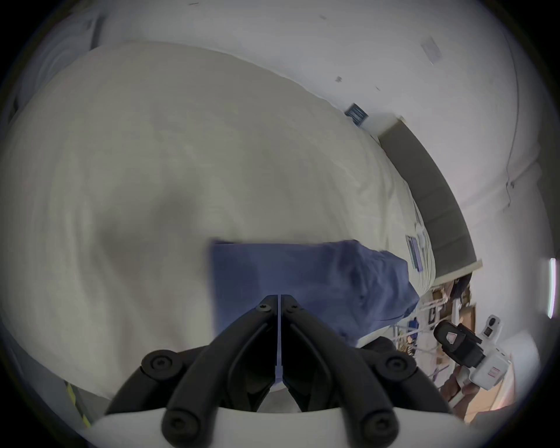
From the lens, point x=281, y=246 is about 209 mm away.
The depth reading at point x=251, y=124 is 282 mm.
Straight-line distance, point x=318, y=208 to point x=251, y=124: 207 mm.
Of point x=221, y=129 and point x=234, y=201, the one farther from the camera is point x=221, y=129.
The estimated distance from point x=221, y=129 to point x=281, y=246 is 212 mm.
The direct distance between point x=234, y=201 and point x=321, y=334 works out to 178 mm.
